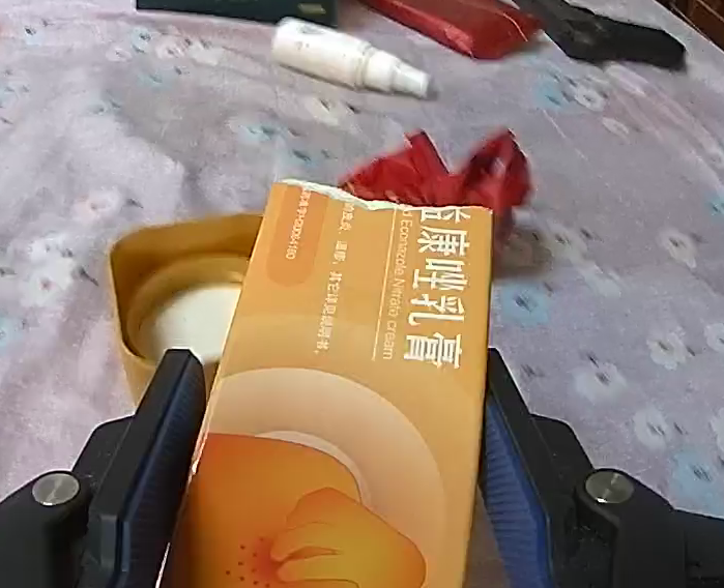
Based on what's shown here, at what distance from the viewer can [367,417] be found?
0.103 meters

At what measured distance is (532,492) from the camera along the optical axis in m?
0.083

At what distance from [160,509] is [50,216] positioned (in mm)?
199

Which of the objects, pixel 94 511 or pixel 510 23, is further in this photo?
pixel 510 23

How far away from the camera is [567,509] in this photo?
0.262 feet

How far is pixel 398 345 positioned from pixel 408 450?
0.019m

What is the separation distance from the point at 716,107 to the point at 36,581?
48.7 centimetres

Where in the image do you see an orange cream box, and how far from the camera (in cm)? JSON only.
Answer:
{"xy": [339, 465], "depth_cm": 9.9}

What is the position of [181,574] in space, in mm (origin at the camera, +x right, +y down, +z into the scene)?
(-27, 44, 89)

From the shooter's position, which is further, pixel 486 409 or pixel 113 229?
pixel 113 229

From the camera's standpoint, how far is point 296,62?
0.360 meters

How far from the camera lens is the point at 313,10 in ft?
1.352

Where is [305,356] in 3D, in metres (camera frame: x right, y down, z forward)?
(-0.010, 0.011, 0.109)

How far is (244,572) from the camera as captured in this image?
8.9cm

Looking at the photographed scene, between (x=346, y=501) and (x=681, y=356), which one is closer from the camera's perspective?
(x=346, y=501)

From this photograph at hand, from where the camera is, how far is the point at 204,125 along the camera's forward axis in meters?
0.311

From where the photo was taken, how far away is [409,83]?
0.346m

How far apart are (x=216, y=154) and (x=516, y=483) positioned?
0.798ft
